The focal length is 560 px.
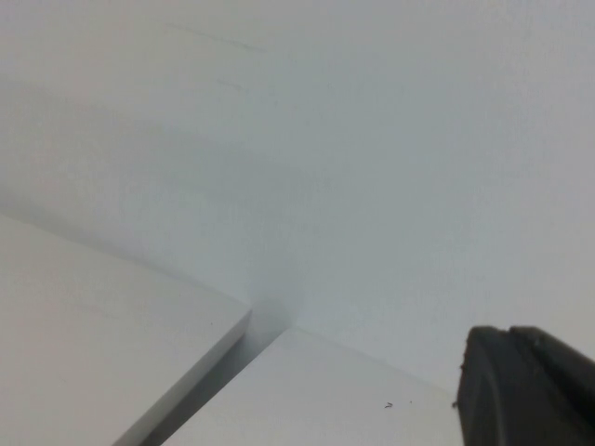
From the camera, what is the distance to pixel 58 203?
0.629 m

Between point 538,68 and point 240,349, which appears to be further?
point 240,349

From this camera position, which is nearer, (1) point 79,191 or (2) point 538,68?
(2) point 538,68

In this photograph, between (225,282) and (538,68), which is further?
(225,282)

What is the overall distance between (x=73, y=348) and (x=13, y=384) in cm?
5.7

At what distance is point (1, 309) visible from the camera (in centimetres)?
49.6

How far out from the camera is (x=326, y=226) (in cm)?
51.0

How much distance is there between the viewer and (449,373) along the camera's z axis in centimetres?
50.7

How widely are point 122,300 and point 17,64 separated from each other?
27.9cm

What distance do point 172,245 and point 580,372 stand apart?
20.55 inches

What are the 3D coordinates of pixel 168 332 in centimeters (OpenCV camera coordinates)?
(-11.6, 9.2, 50.3)

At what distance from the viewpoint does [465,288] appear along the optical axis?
47.7 centimetres

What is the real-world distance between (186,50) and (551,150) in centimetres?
32.1

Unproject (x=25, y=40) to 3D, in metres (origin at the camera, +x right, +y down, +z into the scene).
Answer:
(-0.281, -0.194, 0.585)

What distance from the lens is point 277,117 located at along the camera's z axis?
498 mm

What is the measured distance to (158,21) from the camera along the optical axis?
1.705ft

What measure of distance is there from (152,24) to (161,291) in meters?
0.254

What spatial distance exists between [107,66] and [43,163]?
143 millimetres

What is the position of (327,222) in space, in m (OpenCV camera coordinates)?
(0.025, -0.006, 0.509)

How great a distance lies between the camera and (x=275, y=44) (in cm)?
48.0

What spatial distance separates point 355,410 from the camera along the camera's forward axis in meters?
0.455
